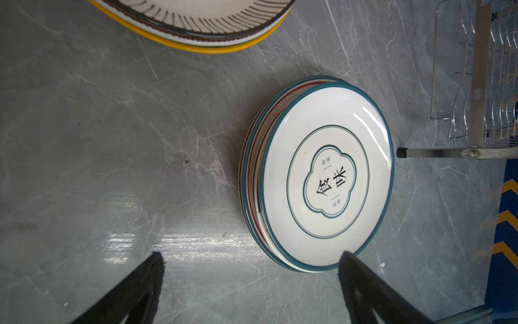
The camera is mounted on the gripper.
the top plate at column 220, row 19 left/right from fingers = left: 25 mm
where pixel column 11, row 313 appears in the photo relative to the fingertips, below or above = below
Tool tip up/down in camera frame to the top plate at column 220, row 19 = up
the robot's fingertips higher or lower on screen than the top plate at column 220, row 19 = lower
